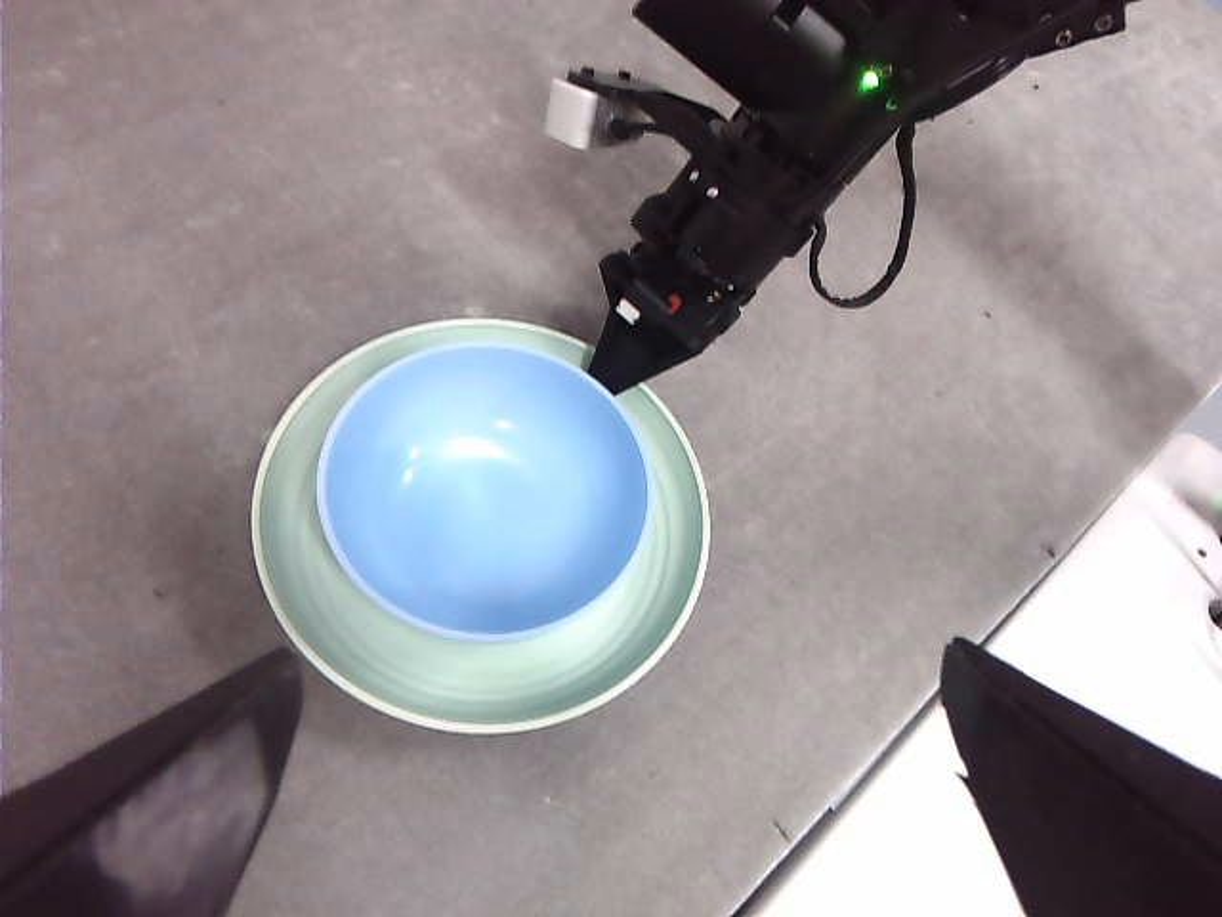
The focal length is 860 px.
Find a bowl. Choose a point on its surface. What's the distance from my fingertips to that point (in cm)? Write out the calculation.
Where the fingertips would meet: at (632, 668), depth ≈ 12.3 cm
Bowl: at (485, 486), depth ≈ 40.3 cm
Ahead = object depth - fingertip depth = 40.3 - 12.3 = 28.0 cm
Right of the fingertips ≈ -6.6 cm
Down from the fingertips ≈ -1.7 cm
Straight-line distance = √(ahead² + right² + down²) = √(28.0² + (-6.6)² + (-1.7)²) = 28.8 cm
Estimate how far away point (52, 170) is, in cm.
45.4
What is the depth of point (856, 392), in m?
0.498
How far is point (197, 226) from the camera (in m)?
0.457
